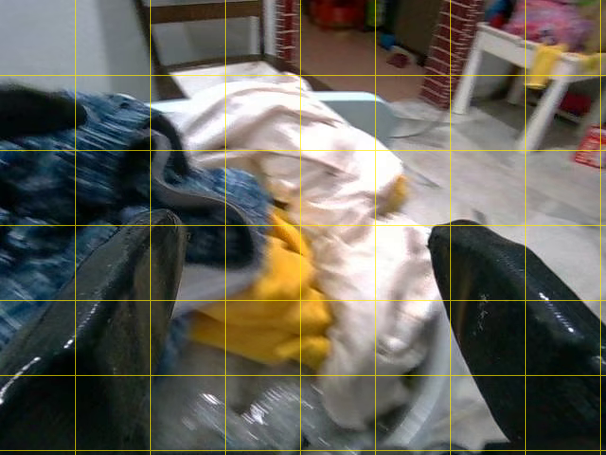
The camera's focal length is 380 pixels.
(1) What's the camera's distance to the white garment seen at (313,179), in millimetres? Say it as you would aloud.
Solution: Three hundred forty millimetres.
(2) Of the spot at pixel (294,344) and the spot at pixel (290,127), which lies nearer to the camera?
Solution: The spot at pixel (294,344).
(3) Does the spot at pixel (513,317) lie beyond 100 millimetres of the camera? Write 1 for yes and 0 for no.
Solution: 0
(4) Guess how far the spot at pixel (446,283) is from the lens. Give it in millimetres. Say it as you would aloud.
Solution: Ninety-five millimetres.
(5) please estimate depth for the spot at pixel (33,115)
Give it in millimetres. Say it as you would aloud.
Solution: Two hundred fourteen millimetres.
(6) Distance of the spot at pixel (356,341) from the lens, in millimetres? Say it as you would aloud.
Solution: Two hundred sixty-five millimetres.
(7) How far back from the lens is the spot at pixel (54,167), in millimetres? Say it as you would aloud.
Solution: Two hundred forty-seven millimetres.
